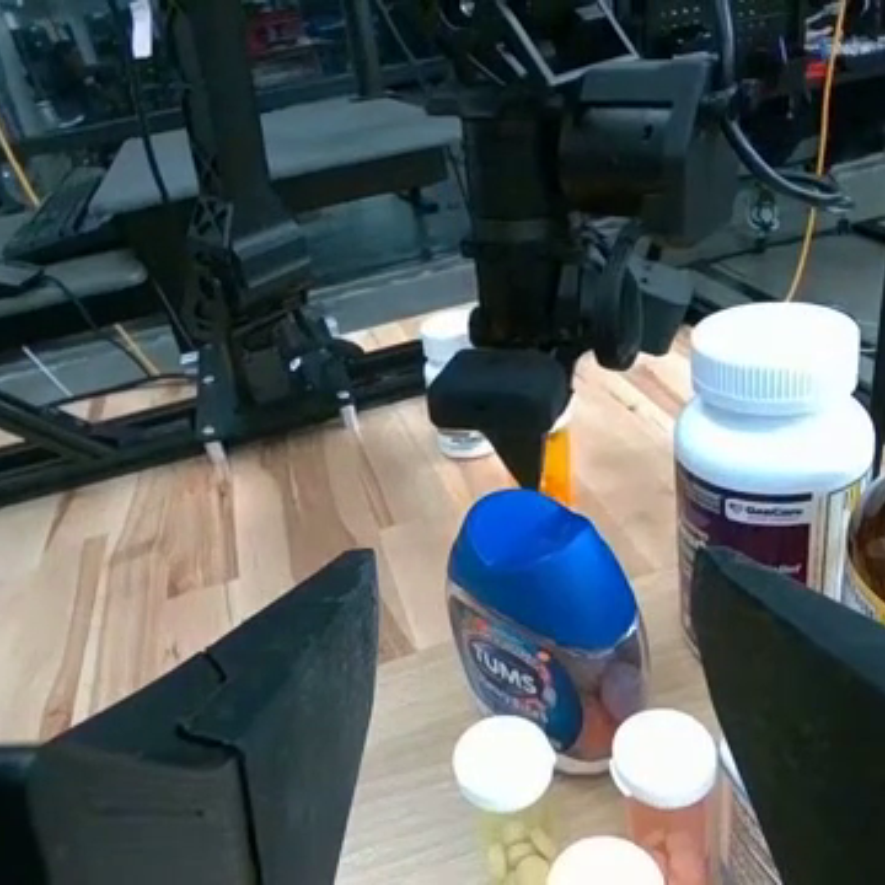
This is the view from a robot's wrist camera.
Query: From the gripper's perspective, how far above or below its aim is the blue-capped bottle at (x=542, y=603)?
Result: 2.7 in down
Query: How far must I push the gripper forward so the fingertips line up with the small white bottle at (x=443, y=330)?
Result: ~16.6 in
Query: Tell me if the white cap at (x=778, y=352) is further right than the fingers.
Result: yes
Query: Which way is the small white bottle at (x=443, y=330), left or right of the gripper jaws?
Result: left
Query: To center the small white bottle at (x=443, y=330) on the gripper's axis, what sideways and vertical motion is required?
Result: 1.2 in left, then 2.3 in down
